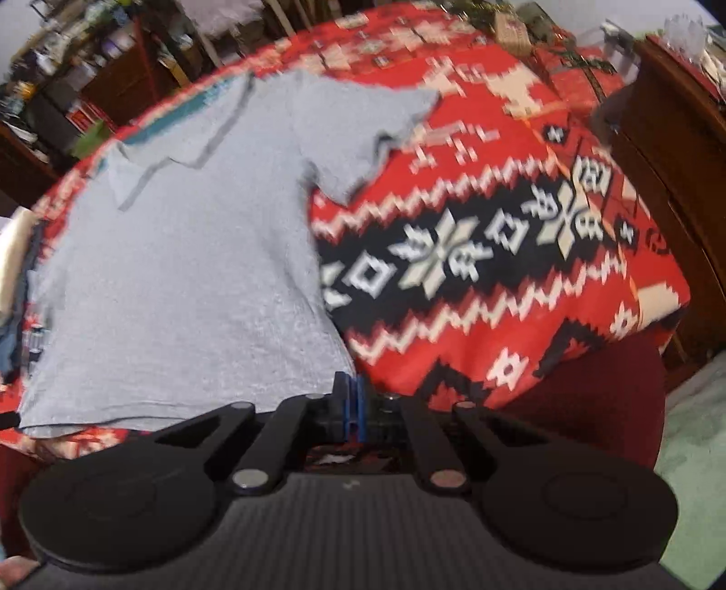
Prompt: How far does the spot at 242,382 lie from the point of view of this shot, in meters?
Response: 0.210 m.

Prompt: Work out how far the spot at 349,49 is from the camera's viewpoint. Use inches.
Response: 14.1 in.

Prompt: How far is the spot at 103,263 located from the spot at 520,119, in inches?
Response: 17.9 in.

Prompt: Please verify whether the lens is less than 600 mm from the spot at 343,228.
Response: Yes.

